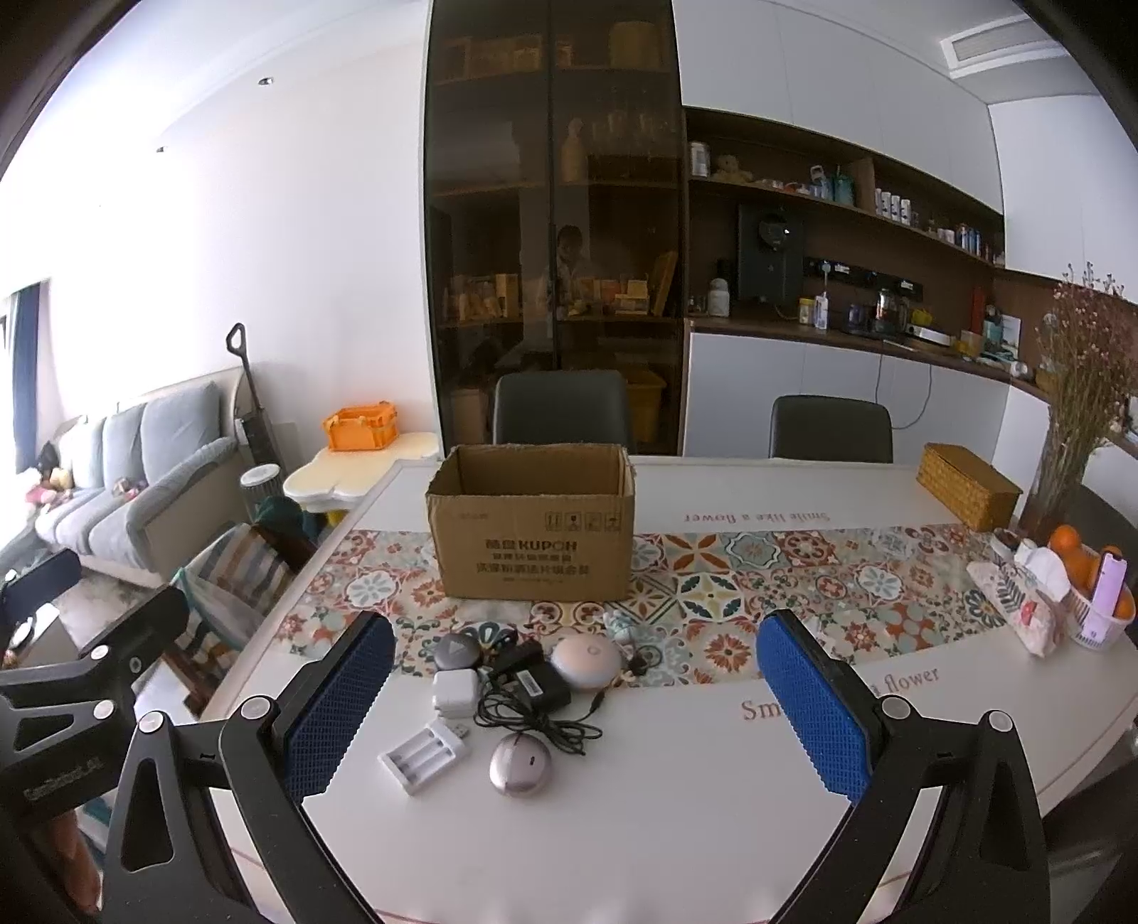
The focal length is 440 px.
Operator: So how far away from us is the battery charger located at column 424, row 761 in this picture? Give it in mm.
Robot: 324 millimetres.
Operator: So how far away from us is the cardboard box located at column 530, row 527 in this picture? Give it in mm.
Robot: 475 millimetres.
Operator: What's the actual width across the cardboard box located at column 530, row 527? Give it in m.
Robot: 0.229 metres.
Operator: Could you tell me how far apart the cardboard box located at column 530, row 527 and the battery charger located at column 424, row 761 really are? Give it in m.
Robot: 0.269 metres.
